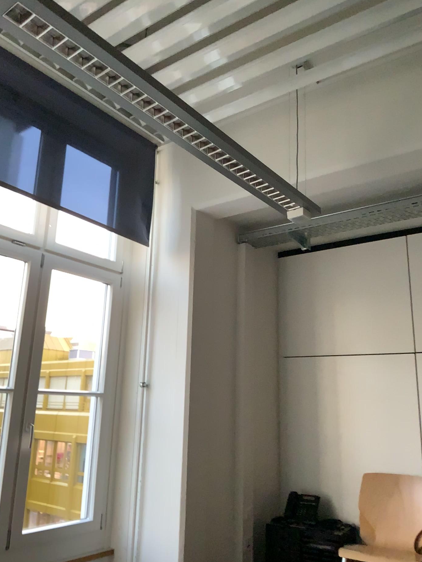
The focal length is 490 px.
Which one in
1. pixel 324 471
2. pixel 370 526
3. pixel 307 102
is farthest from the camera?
pixel 324 471

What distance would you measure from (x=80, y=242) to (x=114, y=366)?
0.84 metres

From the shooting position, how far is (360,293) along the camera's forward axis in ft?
11.6

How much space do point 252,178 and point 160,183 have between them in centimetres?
149

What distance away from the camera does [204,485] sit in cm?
302

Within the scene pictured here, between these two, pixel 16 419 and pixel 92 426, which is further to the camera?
pixel 92 426

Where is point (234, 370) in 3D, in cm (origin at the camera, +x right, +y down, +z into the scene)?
(16, 62, 336)

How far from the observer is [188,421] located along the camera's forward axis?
2923mm

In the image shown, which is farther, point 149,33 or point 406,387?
point 406,387

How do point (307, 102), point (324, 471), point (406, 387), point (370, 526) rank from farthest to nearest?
point (324, 471) > point (406, 387) > point (370, 526) > point (307, 102)

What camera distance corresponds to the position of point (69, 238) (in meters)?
3.12

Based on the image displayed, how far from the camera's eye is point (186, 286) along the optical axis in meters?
3.09

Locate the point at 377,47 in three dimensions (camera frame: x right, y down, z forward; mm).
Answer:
(763, -1075, 2246)

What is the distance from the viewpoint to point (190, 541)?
2.84m

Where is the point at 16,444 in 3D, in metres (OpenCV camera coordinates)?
(-1.00, 0.84, 2.52)

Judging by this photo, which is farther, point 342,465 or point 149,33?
point 342,465

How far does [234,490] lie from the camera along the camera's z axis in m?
3.18

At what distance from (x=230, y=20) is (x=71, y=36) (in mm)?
1040

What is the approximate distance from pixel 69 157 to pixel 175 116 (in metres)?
1.87

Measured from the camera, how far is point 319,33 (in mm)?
2254

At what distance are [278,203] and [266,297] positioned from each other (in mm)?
1616

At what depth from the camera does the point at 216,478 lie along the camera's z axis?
309 centimetres

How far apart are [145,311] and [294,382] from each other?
1289mm
